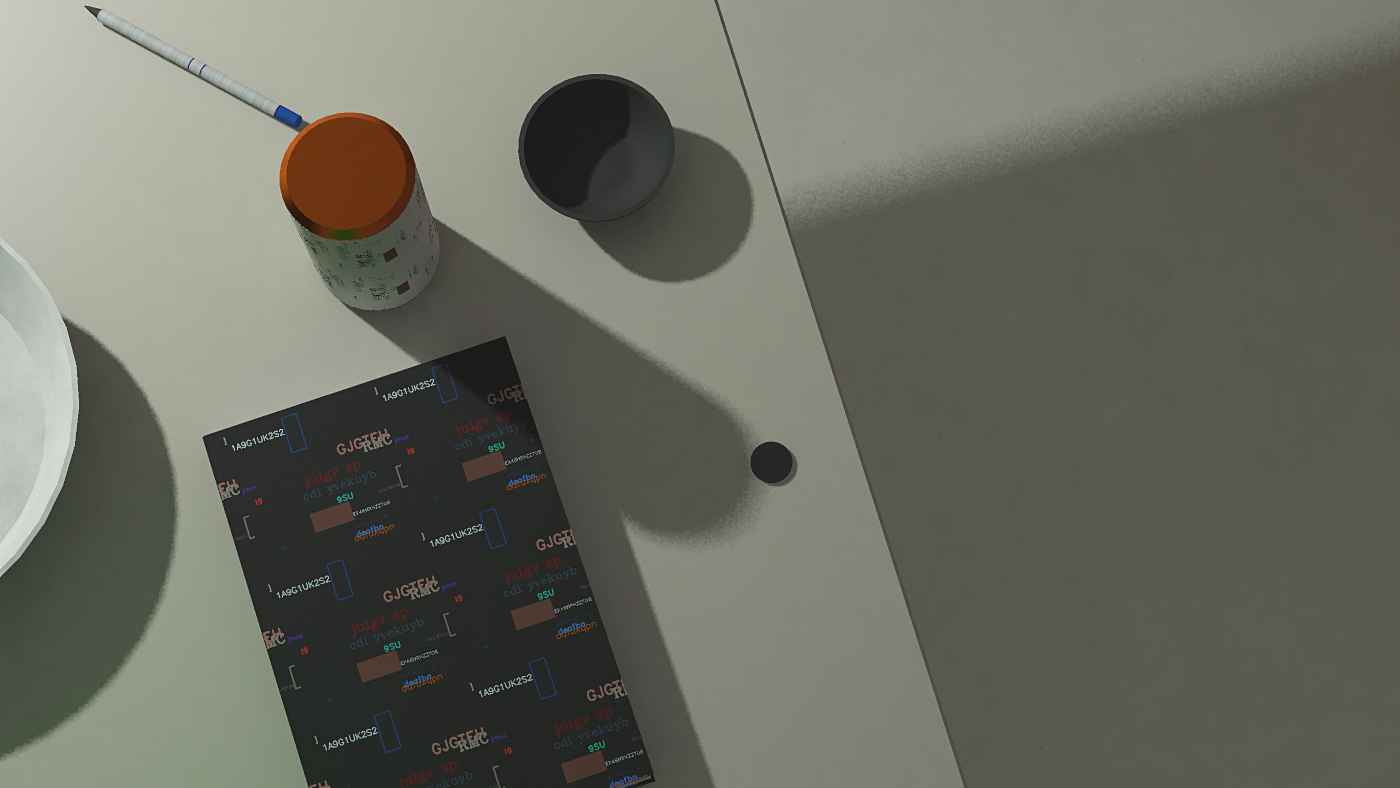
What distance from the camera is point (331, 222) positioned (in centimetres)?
122.8

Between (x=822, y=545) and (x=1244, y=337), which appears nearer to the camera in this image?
(x=822, y=545)

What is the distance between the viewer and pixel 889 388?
218.8 cm

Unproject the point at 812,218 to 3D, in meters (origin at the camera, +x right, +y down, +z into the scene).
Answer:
(0.098, -0.153, 2.230)

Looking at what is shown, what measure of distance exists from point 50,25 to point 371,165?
263mm

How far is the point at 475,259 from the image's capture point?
1.351 meters

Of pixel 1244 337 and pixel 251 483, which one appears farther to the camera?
pixel 1244 337

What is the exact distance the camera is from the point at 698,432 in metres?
1.325

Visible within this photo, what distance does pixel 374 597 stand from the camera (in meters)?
1.272

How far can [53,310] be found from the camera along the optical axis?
1297 mm

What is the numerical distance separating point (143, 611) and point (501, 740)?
0.201 meters

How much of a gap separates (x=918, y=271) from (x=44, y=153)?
1.006 m

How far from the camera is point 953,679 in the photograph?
212.1cm

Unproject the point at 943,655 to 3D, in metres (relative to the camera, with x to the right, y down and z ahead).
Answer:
(0.203, 0.218, 2.126)

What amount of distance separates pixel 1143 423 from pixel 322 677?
108.3 centimetres

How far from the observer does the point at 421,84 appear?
1.377 meters

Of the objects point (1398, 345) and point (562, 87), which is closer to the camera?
point (562, 87)
